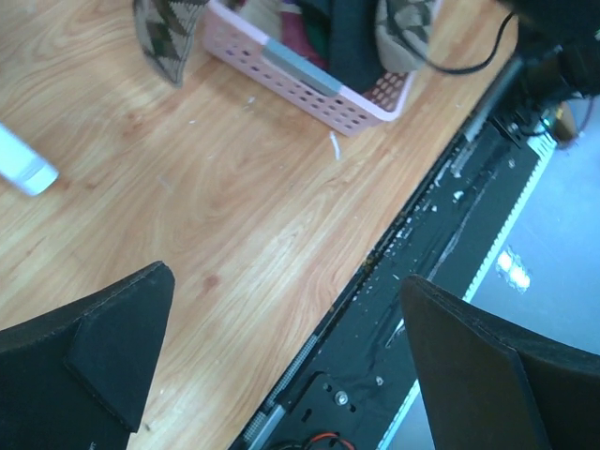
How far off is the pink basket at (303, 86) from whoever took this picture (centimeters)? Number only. 40.4
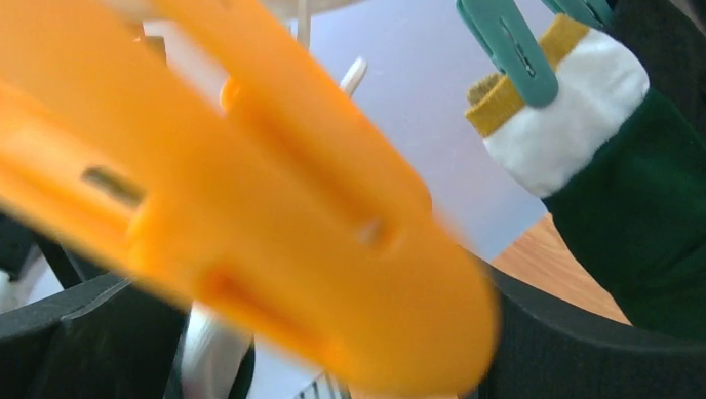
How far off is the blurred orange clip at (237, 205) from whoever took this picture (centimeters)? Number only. 6.3
